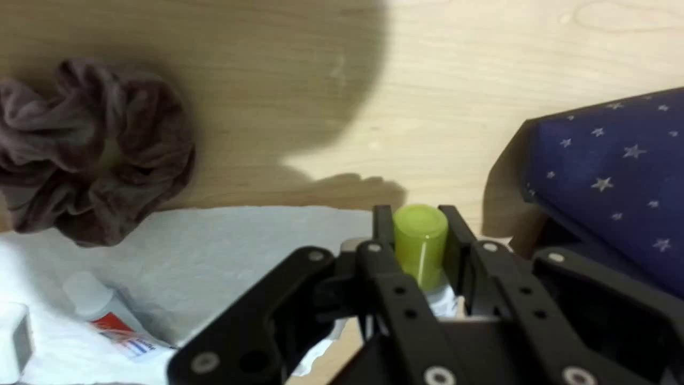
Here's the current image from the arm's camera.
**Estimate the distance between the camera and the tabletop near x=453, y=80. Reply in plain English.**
The range from the camera to the tabletop near x=453, y=80 is 20.4 centimeters.

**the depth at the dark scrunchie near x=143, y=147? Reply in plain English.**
The camera is separated from the dark scrunchie near x=143, y=147 by 18.2 centimeters.

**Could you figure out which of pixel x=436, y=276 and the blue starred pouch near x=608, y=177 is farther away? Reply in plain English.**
Of pixel x=436, y=276 and the blue starred pouch near x=608, y=177, the one sitting further away is the blue starred pouch near x=608, y=177.

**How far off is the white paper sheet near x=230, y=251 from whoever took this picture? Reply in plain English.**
From the viewpoint of this photo, the white paper sheet near x=230, y=251 is 24.6 centimeters away.

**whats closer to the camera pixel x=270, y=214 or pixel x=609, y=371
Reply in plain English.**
Looking at pixel x=270, y=214 and pixel x=609, y=371, what sits nearer the lens is pixel x=609, y=371.

